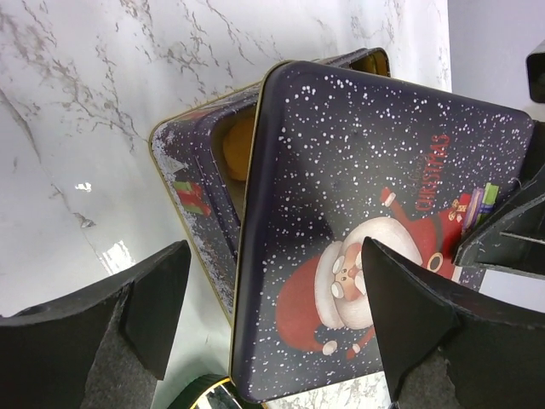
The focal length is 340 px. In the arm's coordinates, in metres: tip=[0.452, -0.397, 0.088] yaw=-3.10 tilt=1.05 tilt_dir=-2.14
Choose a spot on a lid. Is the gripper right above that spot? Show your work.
Lid: at (396, 162)
Where the gripper would land: (273, 247)
Error right in the picture ~ 0.048 m
Error up in the picture ~ 0.038 m
Picture right, in the arm's axes = (cos(yaw), sin(yaw)) = (cos(-3.10), sin(-3.10)) = (-0.999, -0.042)
Picture up, in the arm's axes = (-sin(yaw), cos(yaw)) = (0.042, -0.999)
Move = error right * picture right + error up * picture up = 0.048 * (-0.999, -0.042) + 0.038 * (0.042, -0.999) = (-0.046, -0.040) m
Target = tip + move = (0.452, -0.397) + (-0.046, -0.040) = (0.406, -0.437) m
Length of the move = sqrt((-0.046)**2 + (-0.040)**2) = 0.061 m
Lined up (within 0.02 m)? 0.061 >= 0.02, so no
